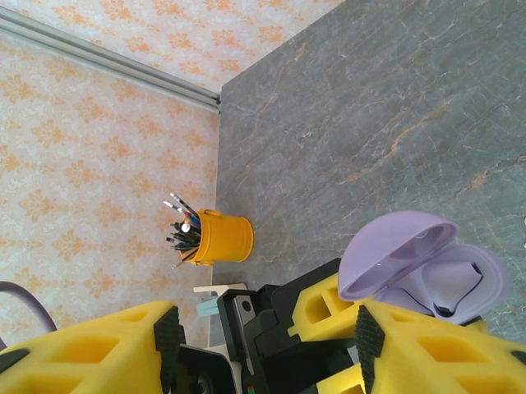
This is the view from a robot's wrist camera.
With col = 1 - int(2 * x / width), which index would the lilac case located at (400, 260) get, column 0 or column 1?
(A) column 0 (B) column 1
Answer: (A) column 0
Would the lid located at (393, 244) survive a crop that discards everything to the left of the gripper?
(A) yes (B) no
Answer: (A) yes
